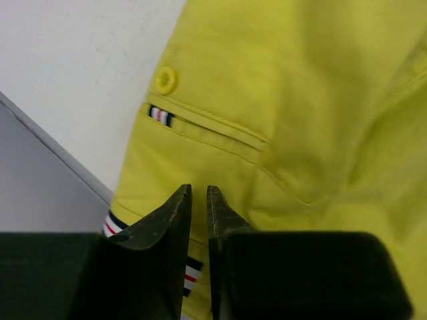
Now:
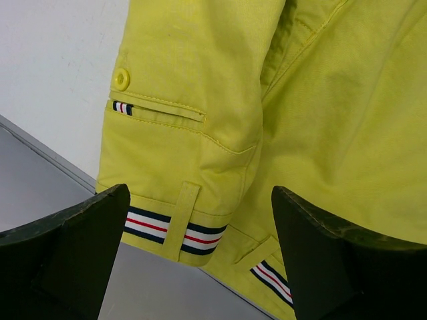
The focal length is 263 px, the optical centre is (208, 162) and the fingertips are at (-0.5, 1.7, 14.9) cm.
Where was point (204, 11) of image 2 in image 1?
[298, 10]
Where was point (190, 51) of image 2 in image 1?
[267, 60]
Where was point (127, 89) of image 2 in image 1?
[172, 94]
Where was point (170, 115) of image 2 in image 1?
[220, 135]
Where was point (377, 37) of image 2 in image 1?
out of view
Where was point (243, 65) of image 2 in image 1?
[347, 94]
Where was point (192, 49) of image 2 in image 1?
[269, 58]
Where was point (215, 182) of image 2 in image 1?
[267, 227]
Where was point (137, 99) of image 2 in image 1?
[183, 109]
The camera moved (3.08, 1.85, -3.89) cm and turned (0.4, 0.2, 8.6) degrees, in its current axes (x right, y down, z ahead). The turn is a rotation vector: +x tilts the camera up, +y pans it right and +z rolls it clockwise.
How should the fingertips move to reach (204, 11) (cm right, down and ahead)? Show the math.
In image 1: (298, 10)
Lens distortion: small
Corrected for the turn = (298, 10) rotated by (-0.4, -0.2, -8.6) degrees = (273, 1)
Parallax in x = 273 - 204 = 69 px
Pixels from centre = 273 - 208 = 65 px
Depth = (focal length * move right - pixels from centre * move ahead) / parallax = (263 * 3.08 - 65 * (-3.89)) / 69 = (810.04 - (-252.85)) / 69 = 1062.89 / 69 = 15.4 cm
Right of the camera = (x - centre x) * depth / focal length = (204 - 208) * 15.4 / 263 = -0.2 cm
Down from the camera = (y - centre y) * depth / focal length = (11 - 162) * 15.4 / 263 = -8.8 cm
From the fingertips = (right, down, depth) - fingertips = (-0.2, -8.8, 15.4) - (-0.5, 1.7, 14.9) = (0.3, -10.5, 0.5) cm
Would closing now pinch that exact spot? no
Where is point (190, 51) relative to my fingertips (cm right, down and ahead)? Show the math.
In image 1: (267, 60)
Lens distortion: small
Corrected for the turn = (267, 60) rotated by (-0.4, -0.2, -8.6) degrees = (250, 55)
Parallax in x = 250 - 190 = 60 px
Pixels from centre = 250 - 208 = 42 px
Depth = (focal length * move right - pixels from centre * move ahead) / parallax = (263 * 3.08 - 42 * (-3.89)) / 60 = (810.04 - (-163.38)) / 60 = 973.42 / 60 = 16.2 cm
Right of the camera = (x - centre x) * depth / focal length = (190 - 208) * 16.2 / 263 = -1.1 cm
Down from the camera = (y - centre y) * depth / focal length = (51 - 162) * 16.2 / 263 = -6.8 cm
From the fingertips = (right, down, depth) - fingertips = (-1.1, -6.8, 16.2) - (-0.5, 1.7, 14.9) = (-0.6, -8.5, 1.3) cm
Would closing now pinch that exact spot? no
